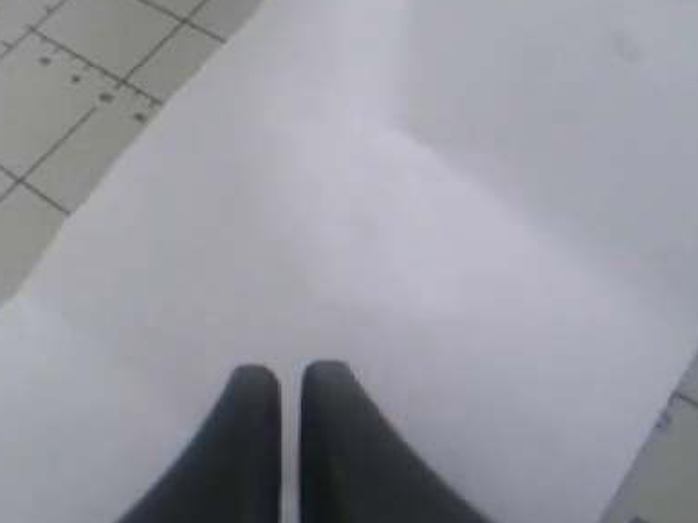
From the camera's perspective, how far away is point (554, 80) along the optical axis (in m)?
0.161

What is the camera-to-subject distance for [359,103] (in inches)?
6.56

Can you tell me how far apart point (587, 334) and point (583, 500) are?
26 millimetres

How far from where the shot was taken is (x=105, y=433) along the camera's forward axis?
0.464 feet

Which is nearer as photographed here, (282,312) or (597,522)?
(597,522)

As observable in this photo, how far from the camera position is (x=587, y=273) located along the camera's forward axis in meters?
0.145

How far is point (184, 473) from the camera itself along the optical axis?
0.283 feet

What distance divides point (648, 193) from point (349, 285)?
0.052 m

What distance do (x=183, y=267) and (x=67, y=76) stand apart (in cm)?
6.0

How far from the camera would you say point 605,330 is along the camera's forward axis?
0.140 m

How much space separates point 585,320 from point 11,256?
0.342 feet

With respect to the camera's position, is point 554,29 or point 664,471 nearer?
point 664,471

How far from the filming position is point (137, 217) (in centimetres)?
16.2

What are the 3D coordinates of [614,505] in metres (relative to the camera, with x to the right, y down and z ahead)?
(0.037, 0.034, 0.128)

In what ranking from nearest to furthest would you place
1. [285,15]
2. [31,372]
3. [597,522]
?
[597,522] < [31,372] < [285,15]

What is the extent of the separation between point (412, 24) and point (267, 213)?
0.166 feet

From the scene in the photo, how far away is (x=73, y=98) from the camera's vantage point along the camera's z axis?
181 millimetres

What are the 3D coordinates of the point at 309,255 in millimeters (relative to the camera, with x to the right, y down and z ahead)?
(-7, -1, 153)

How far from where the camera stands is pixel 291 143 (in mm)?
164

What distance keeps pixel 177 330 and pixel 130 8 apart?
0.084 m

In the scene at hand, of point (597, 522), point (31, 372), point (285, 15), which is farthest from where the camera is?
point (285, 15)

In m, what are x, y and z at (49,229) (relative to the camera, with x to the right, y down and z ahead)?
(-0.058, -0.006, 0.165)
